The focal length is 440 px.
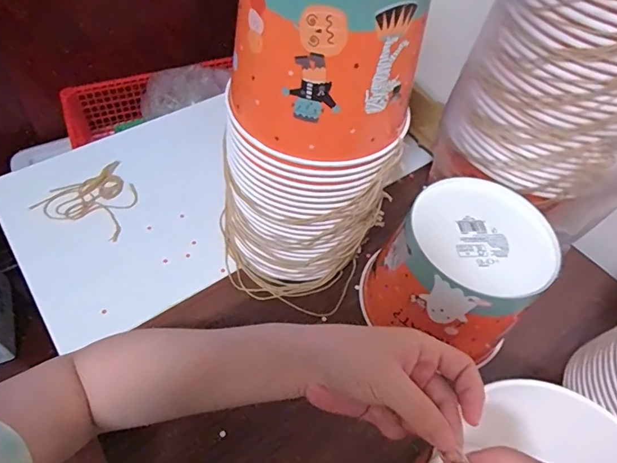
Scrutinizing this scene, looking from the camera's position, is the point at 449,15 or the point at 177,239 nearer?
the point at 177,239

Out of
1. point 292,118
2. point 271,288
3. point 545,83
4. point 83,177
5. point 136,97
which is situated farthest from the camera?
point 136,97

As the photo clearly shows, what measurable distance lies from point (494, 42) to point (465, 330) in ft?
0.83

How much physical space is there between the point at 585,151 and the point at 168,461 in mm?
451

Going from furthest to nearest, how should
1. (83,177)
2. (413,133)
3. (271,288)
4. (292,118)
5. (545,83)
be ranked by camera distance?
(413,133) > (83,177) > (271,288) > (545,83) > (292,118)

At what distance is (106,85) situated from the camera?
1.01 metres

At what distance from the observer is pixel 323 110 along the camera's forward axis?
1.060ft

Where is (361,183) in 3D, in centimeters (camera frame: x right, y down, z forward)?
(4.6, -4.2, 38.6)

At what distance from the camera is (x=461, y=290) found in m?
0.37

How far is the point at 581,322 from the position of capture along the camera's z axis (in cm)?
55.4

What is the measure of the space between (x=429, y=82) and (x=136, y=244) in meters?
0.53

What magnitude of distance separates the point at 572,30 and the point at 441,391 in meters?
0.28

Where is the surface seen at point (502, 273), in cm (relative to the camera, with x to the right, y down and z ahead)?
(16.6, 3.6, 38.9)

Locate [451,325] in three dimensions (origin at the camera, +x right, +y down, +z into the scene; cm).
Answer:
(12.7, 8.4, 40.2)

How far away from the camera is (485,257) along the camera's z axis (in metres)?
0.40

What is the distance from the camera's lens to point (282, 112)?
1.082 feet

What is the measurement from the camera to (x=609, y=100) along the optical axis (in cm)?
35.2

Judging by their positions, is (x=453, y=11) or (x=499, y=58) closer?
(x=499, y=58)

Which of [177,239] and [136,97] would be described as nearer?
[177,239]

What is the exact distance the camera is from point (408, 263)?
1.322 feet

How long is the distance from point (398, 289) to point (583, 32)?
9.71 inches

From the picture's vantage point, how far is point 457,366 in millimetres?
288

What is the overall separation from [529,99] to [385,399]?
278mm
